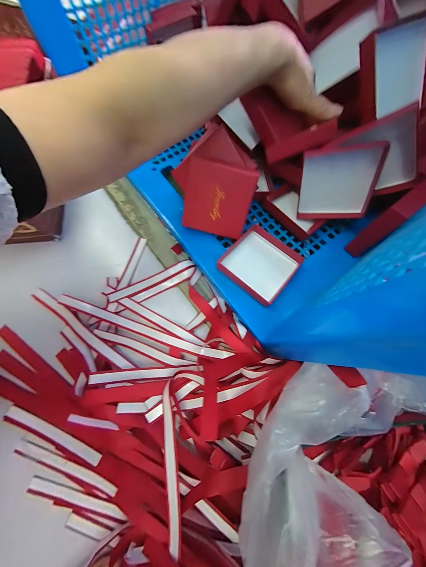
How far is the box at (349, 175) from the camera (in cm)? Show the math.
Opposite edges: (298, 216), (388, 142)
Physical size ~ 16.5 cm
Apparent size = sqrt((388 - 298)**2 + (216 - 142)**2) = 117 px
Focal length ~ 190 px
Depth = focal length * physical size / apparent size = 190 * 16.5 / 117 = 26.8 cm
